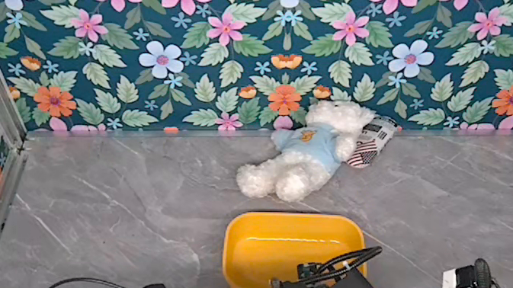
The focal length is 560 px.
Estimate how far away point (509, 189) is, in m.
1.13
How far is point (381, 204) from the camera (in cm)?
111.8
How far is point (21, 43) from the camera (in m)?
1.08
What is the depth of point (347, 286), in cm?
73.1
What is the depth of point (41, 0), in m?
1.01
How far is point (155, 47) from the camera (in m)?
1.09
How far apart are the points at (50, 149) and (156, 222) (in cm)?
32.4
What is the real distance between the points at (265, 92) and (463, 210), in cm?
46.7
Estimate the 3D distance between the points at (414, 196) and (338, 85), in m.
0.28
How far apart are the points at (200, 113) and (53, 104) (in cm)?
31.5
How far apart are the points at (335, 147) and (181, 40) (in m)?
0.36
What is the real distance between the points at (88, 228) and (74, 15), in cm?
39.9
